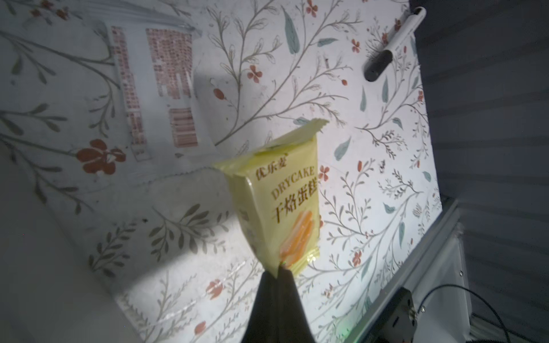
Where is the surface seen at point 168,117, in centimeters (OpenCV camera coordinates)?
(-6.5, -3.1, 11.9)

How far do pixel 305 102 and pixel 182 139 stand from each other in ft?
0.352

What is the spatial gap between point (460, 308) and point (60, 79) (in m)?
0.637

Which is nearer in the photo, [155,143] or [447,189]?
[155,143]

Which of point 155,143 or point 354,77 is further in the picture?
point 354,77

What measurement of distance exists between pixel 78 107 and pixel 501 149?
48.9 centimetres

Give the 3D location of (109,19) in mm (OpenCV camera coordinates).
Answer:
(-89, -77, 104)

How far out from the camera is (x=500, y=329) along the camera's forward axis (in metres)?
0.392

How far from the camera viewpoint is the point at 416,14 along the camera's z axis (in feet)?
0.794

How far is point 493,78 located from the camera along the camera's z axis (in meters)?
0.275

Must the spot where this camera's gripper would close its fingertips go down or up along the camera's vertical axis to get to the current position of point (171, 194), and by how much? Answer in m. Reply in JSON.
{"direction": "up", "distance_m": 0.037}

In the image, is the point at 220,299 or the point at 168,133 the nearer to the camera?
the point at 168,133

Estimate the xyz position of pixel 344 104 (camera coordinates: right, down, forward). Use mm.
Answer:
(72, -65, 198)

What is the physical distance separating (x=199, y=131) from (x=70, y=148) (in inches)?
2.49

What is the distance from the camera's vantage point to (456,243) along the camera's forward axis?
1.180 ft

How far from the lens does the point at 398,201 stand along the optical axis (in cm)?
25.6

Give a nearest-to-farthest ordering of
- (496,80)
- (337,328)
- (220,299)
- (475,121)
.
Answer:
(220,299) → (337,328) → (496,80) → (475,121)

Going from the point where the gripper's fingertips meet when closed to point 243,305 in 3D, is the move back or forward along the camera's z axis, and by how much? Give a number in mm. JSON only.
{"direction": "forward", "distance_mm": 54}

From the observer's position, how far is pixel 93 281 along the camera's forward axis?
10.1 centimetres

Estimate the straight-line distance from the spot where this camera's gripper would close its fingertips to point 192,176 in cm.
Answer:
7.9

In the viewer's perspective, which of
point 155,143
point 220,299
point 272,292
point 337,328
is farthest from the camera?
point 337,328

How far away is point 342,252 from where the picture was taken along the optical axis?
0.670 feet

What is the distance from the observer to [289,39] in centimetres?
16.2

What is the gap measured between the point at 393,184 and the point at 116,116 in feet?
0.932

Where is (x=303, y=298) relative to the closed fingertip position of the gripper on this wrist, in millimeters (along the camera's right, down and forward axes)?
(28, 61, 84)

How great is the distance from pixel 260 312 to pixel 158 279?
87mm

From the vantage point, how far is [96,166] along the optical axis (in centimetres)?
10.3
